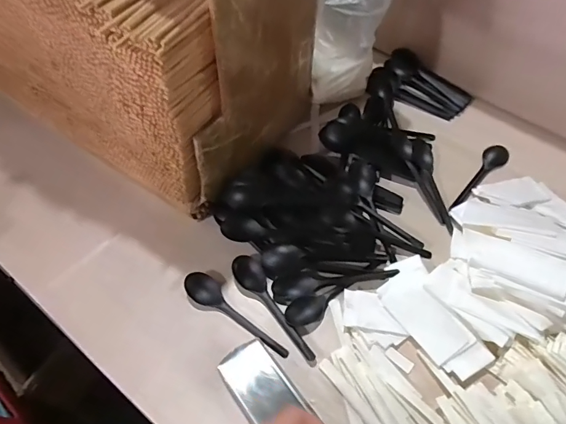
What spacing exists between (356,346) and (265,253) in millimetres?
146

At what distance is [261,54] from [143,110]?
0.444 feet

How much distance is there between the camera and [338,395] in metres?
0.41

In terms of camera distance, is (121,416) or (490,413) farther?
(121,416)

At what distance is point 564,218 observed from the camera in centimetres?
50.1

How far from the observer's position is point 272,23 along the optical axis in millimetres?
448

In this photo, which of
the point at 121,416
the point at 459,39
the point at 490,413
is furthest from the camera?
the point at 121,416

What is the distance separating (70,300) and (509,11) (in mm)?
663

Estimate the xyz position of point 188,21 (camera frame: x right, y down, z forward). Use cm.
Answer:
(-8.2, -16.6, 38.1)

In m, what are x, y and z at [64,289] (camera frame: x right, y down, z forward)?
(-0.255, 0.091, 0.492)

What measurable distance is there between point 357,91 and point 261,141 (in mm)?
187

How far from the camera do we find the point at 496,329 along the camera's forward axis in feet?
1.37

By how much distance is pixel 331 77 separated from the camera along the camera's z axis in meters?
0.59

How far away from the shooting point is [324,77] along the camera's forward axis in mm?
593

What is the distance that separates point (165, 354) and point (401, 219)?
0.32 m

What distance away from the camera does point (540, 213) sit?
0.51m

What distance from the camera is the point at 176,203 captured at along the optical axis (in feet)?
1.69

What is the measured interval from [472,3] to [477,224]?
1.007 ft

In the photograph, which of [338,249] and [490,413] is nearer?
[490,413]

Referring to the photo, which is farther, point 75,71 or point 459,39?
point 459,39

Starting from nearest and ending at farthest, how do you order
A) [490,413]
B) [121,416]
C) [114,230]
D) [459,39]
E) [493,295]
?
[490,413] → [493,295] → [114,230] → [459,39] → [121,416]

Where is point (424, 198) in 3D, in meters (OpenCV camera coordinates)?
(0.183, -0.016, 0.542)

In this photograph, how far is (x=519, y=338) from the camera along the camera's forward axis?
418mm
